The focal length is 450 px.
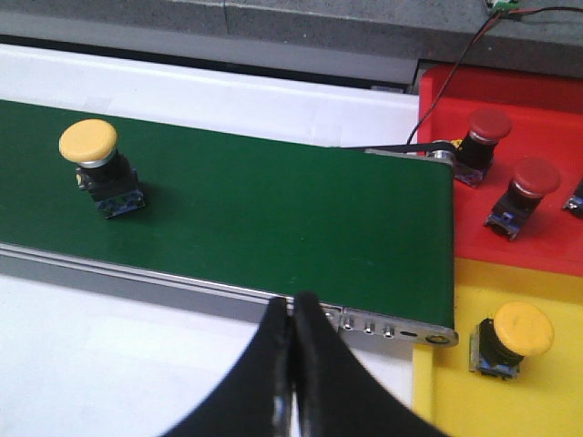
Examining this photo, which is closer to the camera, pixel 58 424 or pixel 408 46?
pixel 58 424

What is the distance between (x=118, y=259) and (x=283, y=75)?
333 mm

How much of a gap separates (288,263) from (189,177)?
0.388 feet

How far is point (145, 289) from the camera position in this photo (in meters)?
0.400

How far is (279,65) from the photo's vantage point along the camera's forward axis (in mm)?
557

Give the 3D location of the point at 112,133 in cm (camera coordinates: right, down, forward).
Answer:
(-12.2, -5.2, 31.2)

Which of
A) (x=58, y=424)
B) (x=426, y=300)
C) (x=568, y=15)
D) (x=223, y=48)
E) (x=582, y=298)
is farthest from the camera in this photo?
(x=223, y=48)

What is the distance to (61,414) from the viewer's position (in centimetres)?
34.3

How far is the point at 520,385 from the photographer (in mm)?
346

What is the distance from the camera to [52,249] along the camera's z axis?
343 millimetres

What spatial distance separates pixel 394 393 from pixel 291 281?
0.400ft

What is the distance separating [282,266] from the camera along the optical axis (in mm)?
333

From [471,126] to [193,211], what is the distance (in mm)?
257

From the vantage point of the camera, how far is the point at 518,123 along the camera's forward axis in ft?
1.668

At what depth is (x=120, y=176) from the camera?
1.089 ft

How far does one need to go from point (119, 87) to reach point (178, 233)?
291 mm

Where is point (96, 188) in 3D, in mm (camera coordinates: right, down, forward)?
(-140, -14, 327)

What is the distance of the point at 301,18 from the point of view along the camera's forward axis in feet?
1.585

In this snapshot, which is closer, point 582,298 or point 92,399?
point 92,399

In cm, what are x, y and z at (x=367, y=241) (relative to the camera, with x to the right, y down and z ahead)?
(6.1, 2.6, 34.5)

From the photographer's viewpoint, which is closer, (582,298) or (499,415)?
(499,415)

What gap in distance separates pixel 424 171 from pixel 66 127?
326 mm

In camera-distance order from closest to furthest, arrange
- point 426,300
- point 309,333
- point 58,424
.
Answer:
point 309,333, point 426,300, point 58,424
